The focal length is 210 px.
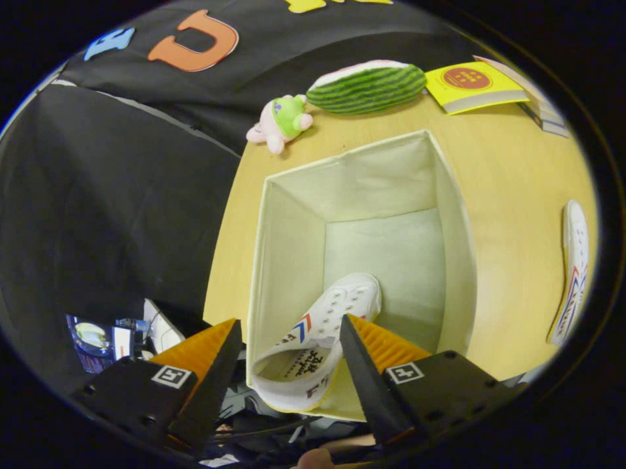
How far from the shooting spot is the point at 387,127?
1.239ft

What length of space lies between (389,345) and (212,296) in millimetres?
540

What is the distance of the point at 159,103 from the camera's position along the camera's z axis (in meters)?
0.47

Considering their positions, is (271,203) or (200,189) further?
(200,189)

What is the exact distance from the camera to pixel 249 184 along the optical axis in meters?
0.57

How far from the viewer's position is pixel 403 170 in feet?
0.67

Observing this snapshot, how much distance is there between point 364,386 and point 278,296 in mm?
162

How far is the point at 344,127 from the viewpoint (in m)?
0.44

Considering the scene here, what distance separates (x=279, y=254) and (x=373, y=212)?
165 millimetres

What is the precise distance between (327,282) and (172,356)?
0.28 meters

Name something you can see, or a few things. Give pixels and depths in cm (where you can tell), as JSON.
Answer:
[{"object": "wooden table", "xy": [518, 195]}, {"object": "watermelon plush", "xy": [368, 86]}, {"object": "white fabric storage box", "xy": [289, 247], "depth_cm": 25.5}, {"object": "yellow book", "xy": [469, 85]}]

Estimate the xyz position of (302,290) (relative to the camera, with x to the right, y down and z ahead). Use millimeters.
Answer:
(-13, 85, 272)

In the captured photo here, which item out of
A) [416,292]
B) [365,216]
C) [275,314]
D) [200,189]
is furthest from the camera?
[200,189]

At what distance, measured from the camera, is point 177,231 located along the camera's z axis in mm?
845

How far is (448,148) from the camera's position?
293 millimetres

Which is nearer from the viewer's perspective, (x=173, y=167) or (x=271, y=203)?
(x=271, y=203)

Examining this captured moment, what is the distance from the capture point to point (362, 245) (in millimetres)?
335

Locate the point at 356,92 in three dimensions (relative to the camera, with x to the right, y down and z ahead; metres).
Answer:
(0.102, -0.336, 0.328)
